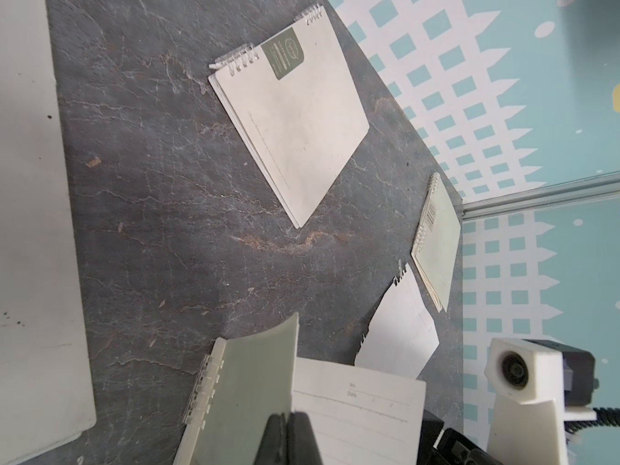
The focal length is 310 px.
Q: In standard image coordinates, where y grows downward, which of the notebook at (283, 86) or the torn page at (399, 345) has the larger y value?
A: the torn page
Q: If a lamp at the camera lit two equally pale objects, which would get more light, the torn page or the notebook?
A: the notebook
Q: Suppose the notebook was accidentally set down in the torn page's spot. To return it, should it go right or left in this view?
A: left
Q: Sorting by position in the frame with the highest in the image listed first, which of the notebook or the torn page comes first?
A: the notebook
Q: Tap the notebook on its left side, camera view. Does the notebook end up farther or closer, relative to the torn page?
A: closer
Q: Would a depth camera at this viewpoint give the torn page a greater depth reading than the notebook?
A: yes
